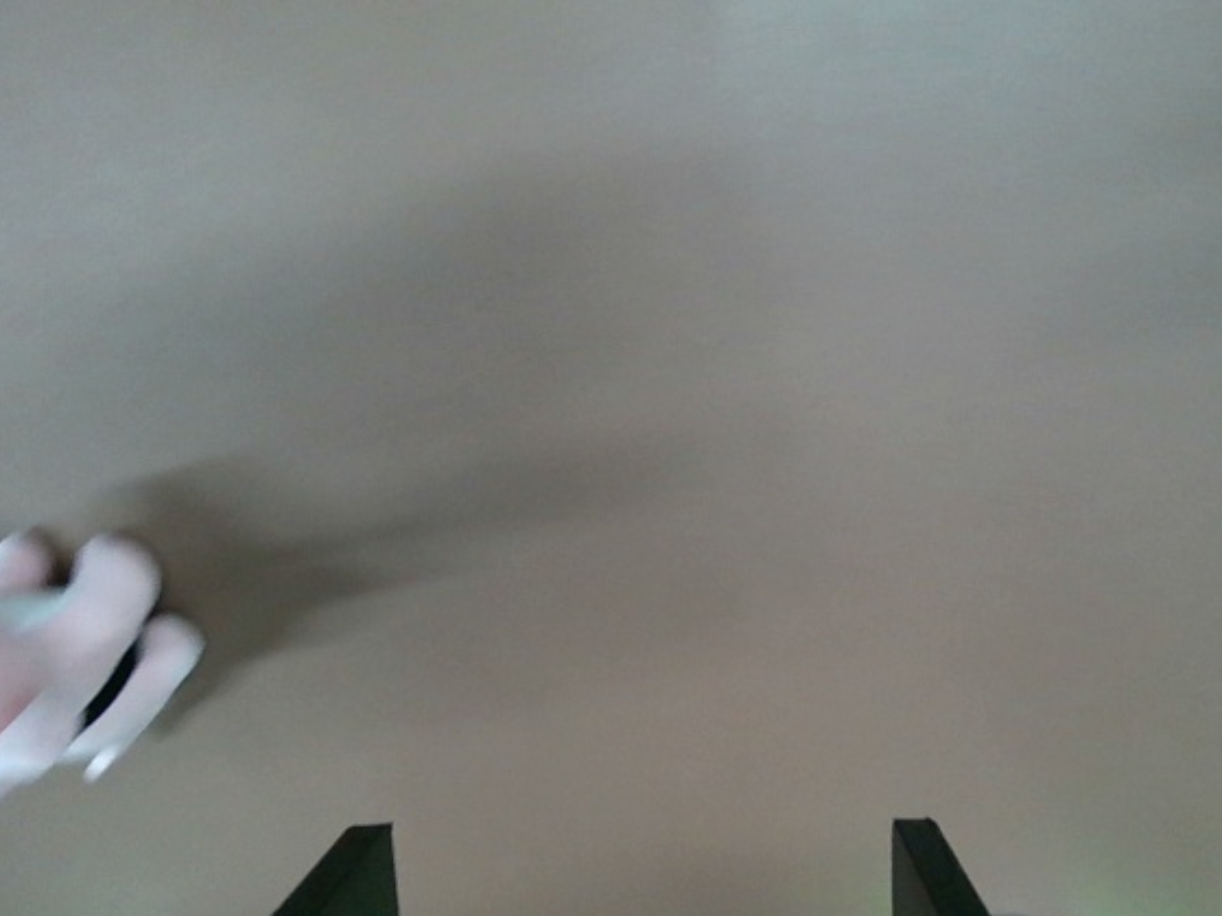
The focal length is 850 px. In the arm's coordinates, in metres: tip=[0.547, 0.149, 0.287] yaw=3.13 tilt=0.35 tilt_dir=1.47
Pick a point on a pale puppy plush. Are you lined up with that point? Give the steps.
Pale puppy plush: pixel (62, 635)
Where the gripper would land: (691, 388)
Gap right in the image: about -0.307 m
Gap up in the image: about -0.103 m
Image right, in the arm's axes = (cos(yaw), sin(yaw)) = (cos(3.13), sin(3.13)) = (-1.000, 0.012)
Image up, in the arm's axes = (-sin(yaw), cos(yaw)) = (-0.012, -1.000)
Move = gap right * image right + gap up * image up = -0.307 * (-1.000, 0.012) + (-0.103) * (-0.012, -1.000) = (0.308, 0.099) m
Target = tip + move = (0.547, 0.149) + (0.308, 0.099) = (0.855, 0.248) m
Distance to move = sqrt(0.308^2 + 0.099^2) = 0.324 m
Lined up (within 0.02 m)? 0.324 >= 0.02, so no
